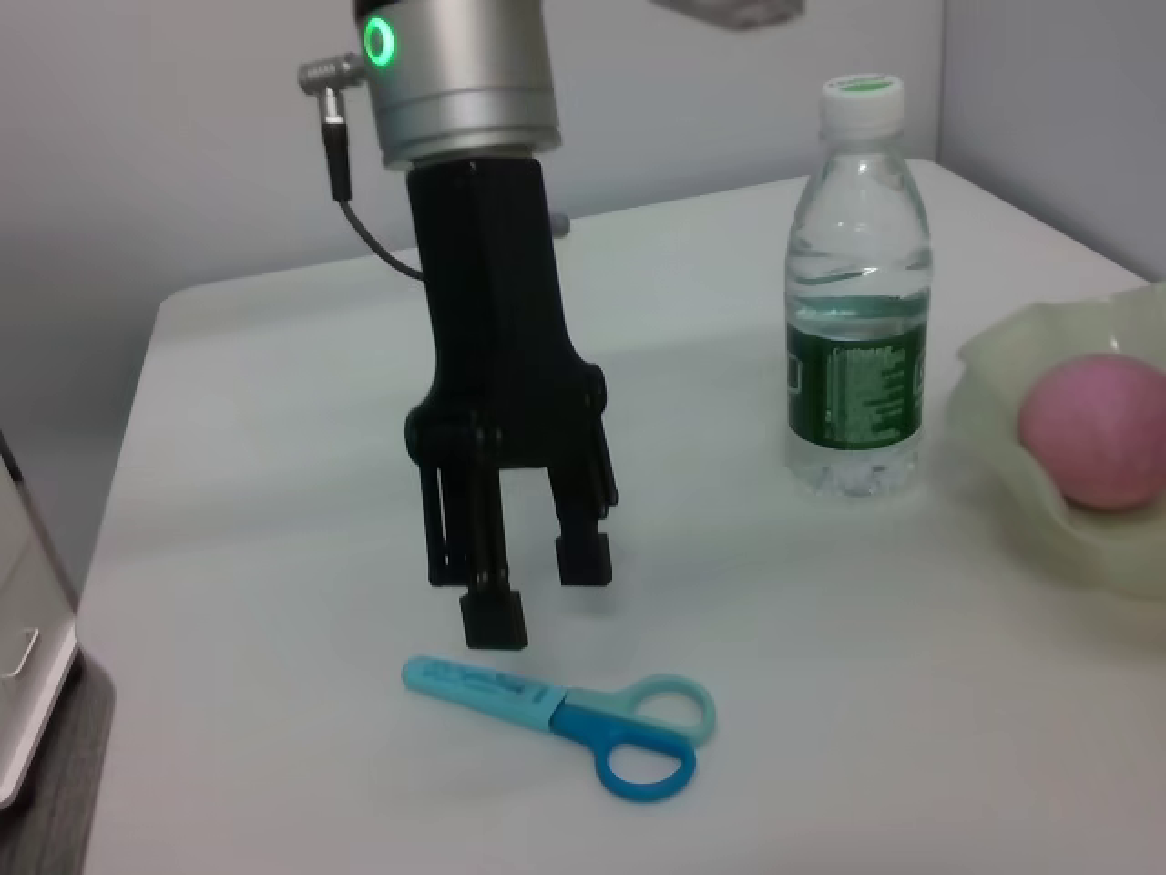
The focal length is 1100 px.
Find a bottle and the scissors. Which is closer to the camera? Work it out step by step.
Bottle: pixel (855, 290), depth ≈ 45.5 cm
Scissors: pixel (567, 704), depth ≈ 40.7 cm
Depths: 40.7 < 45.5
Closer: scissors
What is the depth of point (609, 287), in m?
0.744
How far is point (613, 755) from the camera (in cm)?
39.0
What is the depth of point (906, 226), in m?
0.450
